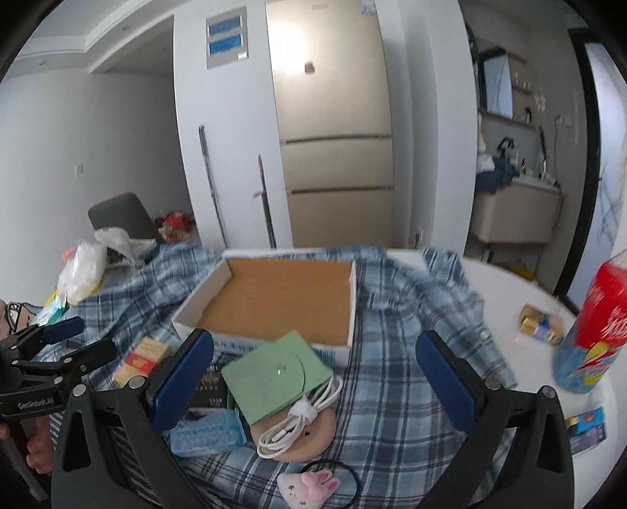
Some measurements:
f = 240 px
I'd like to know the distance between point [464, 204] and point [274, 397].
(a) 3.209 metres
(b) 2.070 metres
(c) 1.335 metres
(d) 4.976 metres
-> c
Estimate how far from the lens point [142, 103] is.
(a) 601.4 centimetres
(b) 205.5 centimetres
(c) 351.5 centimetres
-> b
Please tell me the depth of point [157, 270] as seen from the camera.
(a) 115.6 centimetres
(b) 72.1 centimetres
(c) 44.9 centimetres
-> c
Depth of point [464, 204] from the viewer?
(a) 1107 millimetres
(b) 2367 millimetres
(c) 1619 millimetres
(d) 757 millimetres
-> a
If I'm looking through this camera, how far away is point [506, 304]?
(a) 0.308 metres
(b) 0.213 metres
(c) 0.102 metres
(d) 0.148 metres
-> a
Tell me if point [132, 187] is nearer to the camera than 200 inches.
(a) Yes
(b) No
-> a
